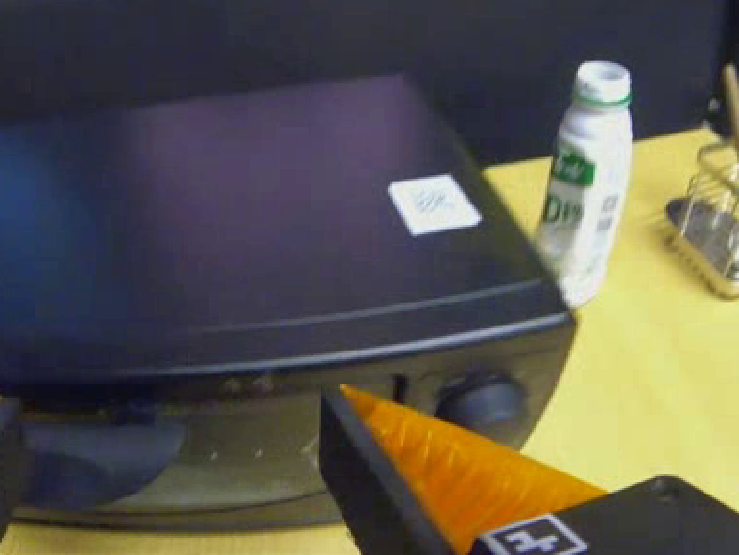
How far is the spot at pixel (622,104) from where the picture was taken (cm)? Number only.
34.2
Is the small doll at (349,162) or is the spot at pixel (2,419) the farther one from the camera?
Not in this picture
